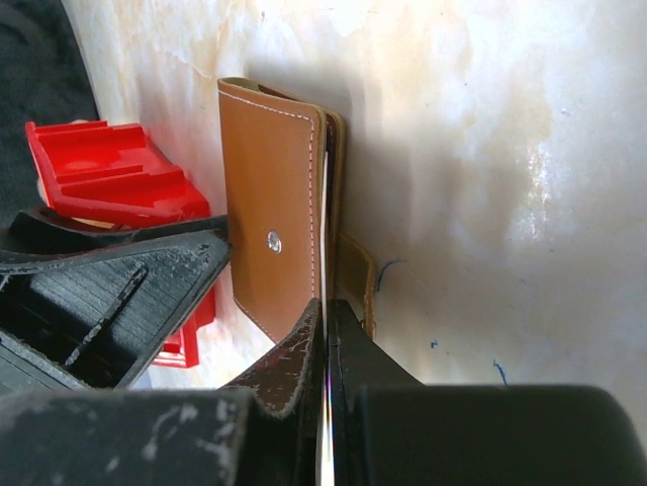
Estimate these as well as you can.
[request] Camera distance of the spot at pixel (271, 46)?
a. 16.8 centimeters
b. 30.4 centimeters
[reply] a. 16.8 centimeters
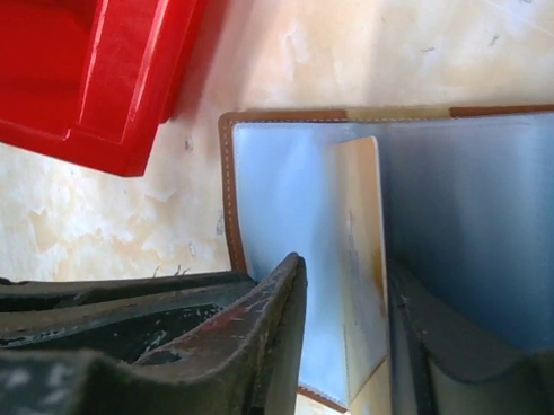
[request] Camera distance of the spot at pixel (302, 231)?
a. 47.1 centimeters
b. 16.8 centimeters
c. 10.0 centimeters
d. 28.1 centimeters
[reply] b. 16.8 centimeters
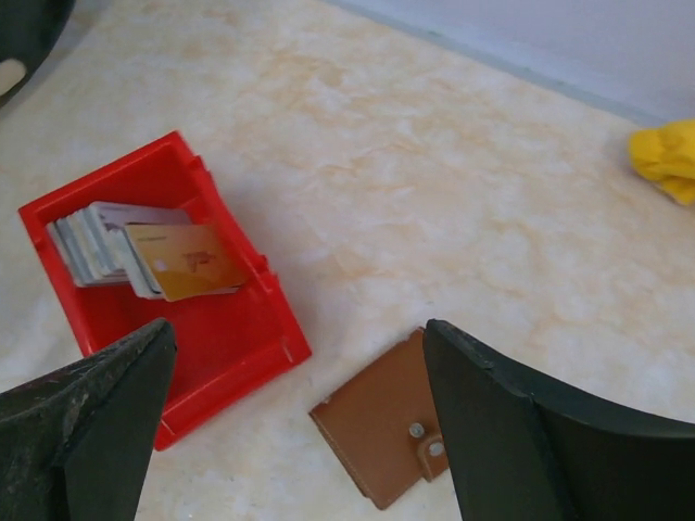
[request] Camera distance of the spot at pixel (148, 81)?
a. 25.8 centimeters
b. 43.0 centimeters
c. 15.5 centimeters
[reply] b. 43.0 centimeters
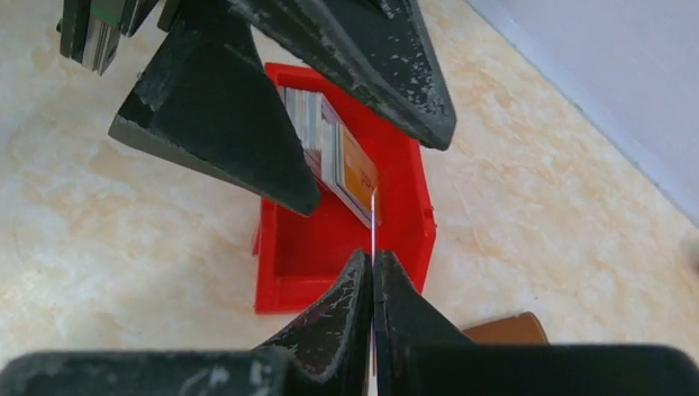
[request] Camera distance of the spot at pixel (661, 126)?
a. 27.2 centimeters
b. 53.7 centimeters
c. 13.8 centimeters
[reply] b. 53.7 centimeters
